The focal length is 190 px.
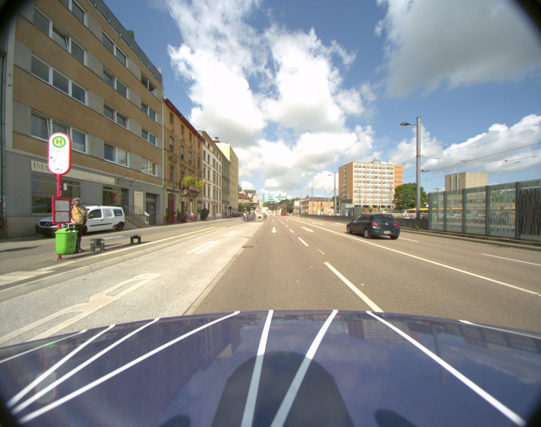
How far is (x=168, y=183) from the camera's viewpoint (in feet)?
77.2

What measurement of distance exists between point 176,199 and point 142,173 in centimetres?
683

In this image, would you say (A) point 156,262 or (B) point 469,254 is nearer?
(A) point 156,262

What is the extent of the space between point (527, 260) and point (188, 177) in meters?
29.6

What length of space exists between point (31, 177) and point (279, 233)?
598 inches

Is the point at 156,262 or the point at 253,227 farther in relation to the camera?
the point at 253,227

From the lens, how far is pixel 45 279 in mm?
4166

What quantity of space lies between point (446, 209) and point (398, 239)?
621 cm

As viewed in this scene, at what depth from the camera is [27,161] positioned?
10207 millimetres

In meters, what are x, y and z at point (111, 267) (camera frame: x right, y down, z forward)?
(-4.43, 1.44, 5.24)

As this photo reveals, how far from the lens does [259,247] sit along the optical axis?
917cm

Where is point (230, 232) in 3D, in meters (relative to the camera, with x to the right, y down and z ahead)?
(-3.36, 1.36, 15.57)

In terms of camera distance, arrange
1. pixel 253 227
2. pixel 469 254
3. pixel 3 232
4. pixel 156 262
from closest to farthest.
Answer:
pixel 156 262, pixel 469 254, pixel 3 232, pixel 253 227

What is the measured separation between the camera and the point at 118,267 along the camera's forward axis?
5.45m

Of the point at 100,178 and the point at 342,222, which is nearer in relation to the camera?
the point at 100,178

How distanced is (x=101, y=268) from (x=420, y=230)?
1836 centimetres

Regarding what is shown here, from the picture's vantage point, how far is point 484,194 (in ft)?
32.8

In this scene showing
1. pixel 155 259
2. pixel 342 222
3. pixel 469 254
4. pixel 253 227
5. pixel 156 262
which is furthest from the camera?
pixel 342 222

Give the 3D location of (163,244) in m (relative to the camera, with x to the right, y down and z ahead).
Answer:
(-4.87, 1.31, 8.54)

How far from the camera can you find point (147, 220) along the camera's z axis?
20.6 meters

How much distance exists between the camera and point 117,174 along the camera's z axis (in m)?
16.1

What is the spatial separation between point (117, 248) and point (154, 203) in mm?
15797

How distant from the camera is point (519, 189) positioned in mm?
8644
